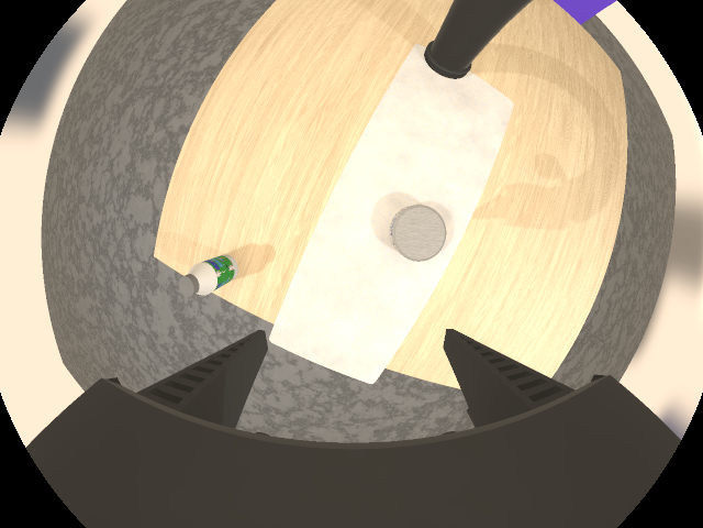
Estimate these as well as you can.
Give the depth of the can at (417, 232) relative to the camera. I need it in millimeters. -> 328 mm
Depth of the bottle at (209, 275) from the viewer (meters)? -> 0.293 m
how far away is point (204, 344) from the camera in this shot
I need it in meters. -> 1.274 m
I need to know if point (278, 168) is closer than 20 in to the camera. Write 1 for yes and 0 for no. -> 1
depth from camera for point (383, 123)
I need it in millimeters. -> 327 mm
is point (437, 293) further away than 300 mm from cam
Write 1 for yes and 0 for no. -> 1
